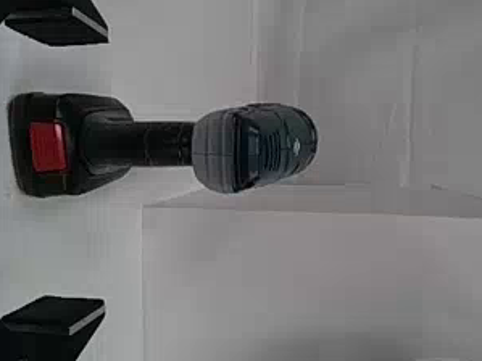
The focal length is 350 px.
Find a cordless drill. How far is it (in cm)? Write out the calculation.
Location: (81, 142)
Endpoints: (12, 145), (316, 145)
Apparent size = 316 - 12 = 304 px
True size ≈ 18.6 cm
Distance from the camera = focal length * true size / apparent size = 350 * 18.6 / 304 = 21.4 cm
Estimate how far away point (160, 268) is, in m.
0.356
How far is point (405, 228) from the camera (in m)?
0.322
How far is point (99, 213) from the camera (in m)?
0.290
